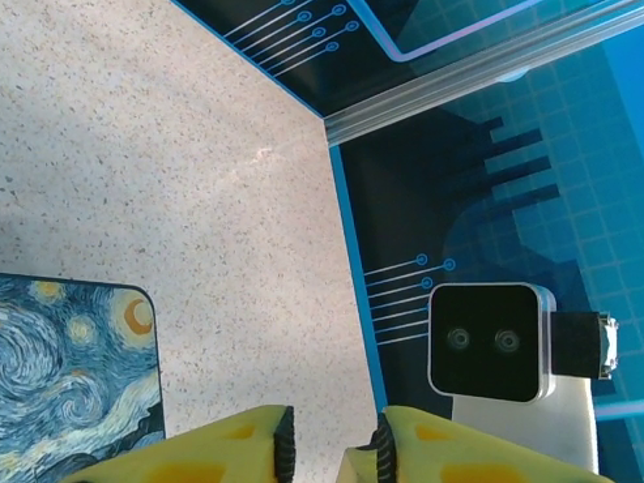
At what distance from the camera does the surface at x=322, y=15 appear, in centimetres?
62.4 cm
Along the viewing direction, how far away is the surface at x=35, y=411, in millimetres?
218 mm
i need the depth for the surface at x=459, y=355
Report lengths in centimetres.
19.1 cm
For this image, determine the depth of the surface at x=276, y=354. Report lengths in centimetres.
52.0 cm
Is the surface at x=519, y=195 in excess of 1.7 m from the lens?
No
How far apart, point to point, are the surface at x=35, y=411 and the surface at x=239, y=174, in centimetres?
37.0 cm
